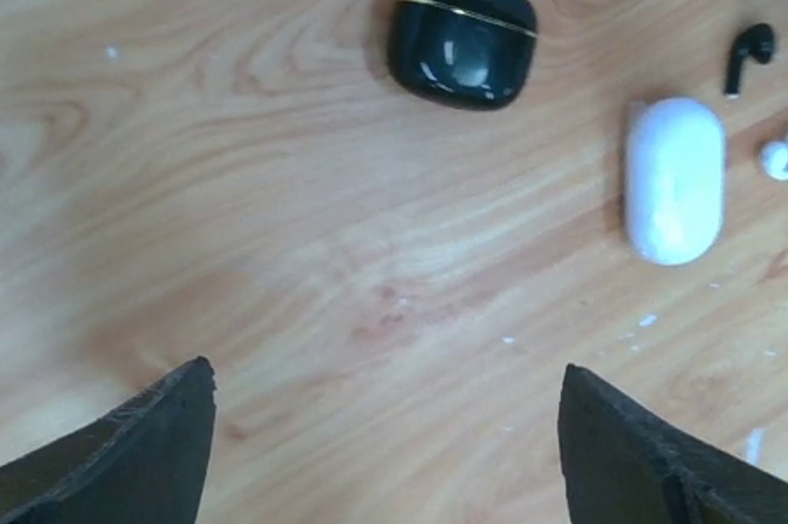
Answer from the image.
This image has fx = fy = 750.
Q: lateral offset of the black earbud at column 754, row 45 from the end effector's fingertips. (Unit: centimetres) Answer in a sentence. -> The side offset from the fingertips to the black earbud at column 754, row 45 works out to 15 cm right.
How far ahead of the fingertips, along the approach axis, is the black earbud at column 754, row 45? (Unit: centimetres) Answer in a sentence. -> The forward distance from the fingertips along the gripper's pointing direction to the black earbud at column 754, row 45 is 20 cm.
